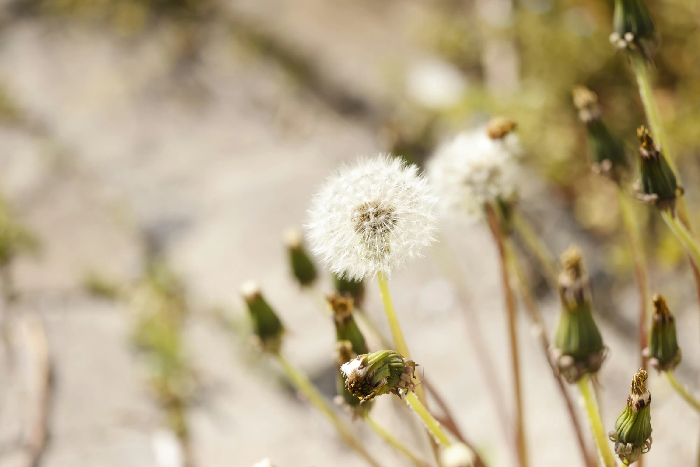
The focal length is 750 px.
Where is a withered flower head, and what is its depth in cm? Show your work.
Location: (379, 375)
Endpoints: (346, 377), (414, 372)
Size in pixels = √((414 - 346)² + (377 - 372)²) = 68 px
Physical size ≈ 2.1 cm
Depth = focal length × physical size / size in pixels = 750 × 2.1 / 68 = 23.2 cm
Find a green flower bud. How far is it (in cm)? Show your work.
Location: (576, 322)
Endpoints: (572, 246), (580, 378)
Size in pixels = √((580 - 572)² + (378 - 246)²) = 132 px
Physical size ≈ 4.1 cm
Depth = focal length × physical size / size in pixels = 750 × 4.1 / 132 = 23.3 cm
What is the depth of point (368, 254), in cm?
25.3
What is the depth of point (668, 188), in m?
0.259
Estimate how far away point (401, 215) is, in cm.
26.4
